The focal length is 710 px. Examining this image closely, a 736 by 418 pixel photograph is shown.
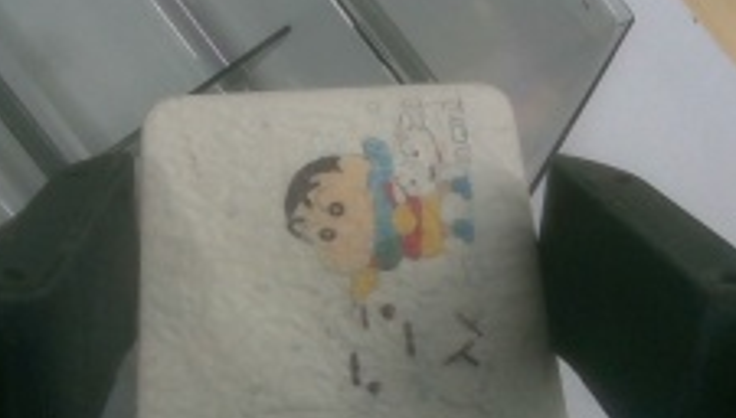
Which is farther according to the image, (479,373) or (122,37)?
(122,37)

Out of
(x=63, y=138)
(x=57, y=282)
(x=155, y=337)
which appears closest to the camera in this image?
(x=57, y=282)

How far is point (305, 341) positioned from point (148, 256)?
0.02 meters

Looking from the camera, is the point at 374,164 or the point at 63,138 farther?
the point at 63,138

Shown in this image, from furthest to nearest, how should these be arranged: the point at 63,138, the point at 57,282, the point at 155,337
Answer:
the point at 63,138, the point at 155,337, the point at 57,282

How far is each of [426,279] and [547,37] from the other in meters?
0.16

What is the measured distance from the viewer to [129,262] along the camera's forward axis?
0.08 metres

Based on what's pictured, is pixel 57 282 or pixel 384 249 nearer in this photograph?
pixel 57 282

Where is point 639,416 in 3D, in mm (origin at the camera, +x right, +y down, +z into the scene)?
(28, 21, 79)

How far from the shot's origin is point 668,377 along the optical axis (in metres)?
0.07

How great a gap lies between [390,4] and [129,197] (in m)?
0.14

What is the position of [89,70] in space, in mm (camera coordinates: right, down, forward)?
(-65, -32, 157)

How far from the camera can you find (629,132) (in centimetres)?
24.1

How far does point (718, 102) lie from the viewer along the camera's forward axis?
0.27 m

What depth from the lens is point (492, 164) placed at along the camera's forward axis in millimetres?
95

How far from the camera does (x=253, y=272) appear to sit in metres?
0.09

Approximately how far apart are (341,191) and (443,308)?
1.9 centimetres

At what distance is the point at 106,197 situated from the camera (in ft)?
0.26

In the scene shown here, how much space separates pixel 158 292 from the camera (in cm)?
8.5

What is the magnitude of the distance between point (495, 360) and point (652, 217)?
24mm

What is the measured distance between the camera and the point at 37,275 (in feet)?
0.21

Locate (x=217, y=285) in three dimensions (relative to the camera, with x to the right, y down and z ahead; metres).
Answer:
(-0.018, 0.009, 0.086)
